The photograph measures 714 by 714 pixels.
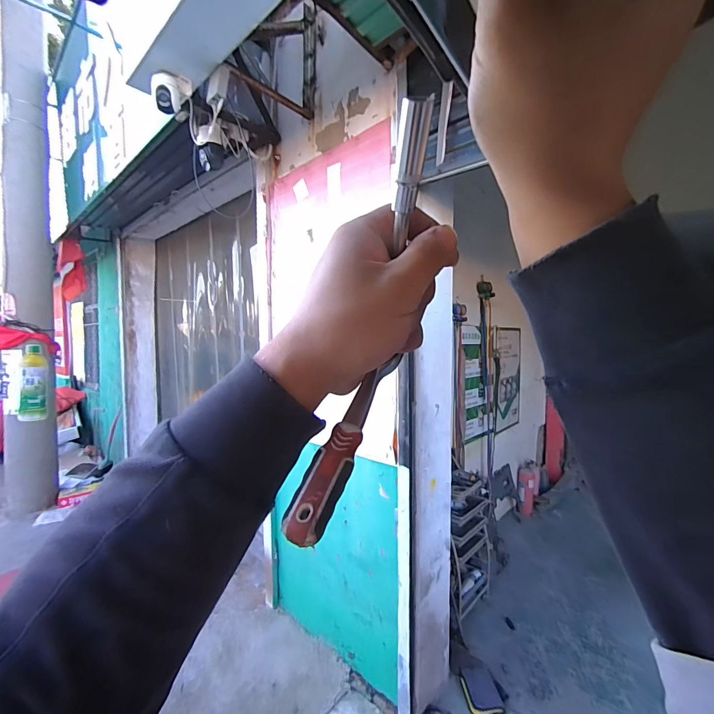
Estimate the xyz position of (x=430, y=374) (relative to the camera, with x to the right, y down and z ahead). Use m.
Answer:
(0.300, 0.072, 1.500)

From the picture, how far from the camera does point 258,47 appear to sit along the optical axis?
6.556 ft

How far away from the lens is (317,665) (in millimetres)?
1778

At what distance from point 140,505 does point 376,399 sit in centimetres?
139.1

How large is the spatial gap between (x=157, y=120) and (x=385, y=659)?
125.84 inches

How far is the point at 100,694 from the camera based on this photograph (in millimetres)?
159

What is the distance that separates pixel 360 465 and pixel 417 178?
1562 mm

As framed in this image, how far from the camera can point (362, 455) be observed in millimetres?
1609

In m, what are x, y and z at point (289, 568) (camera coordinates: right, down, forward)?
(-0.398, 1.240, 2.164)

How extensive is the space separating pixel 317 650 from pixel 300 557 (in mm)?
429

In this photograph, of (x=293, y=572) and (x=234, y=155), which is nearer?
(x=234, y=155)

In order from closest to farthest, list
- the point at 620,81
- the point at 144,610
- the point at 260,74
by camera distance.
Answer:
the point at 620,81
the point at 144,610
the point at 260,74

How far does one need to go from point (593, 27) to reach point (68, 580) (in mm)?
300

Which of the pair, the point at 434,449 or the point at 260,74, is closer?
the point at 434,449

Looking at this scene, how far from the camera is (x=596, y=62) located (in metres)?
0.133

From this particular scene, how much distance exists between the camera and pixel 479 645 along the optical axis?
1906 mm

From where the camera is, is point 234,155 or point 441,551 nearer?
point 441,551

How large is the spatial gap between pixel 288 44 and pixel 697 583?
97.37 inches

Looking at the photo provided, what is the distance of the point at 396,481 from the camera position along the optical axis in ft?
4.994

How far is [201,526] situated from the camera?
0.185 metres

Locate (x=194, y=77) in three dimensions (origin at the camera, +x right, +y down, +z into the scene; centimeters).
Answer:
(-64.3, -110.1, 145.4)

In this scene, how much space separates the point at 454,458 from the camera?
2.489m

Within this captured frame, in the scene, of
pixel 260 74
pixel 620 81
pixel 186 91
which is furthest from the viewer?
pixel 260 74
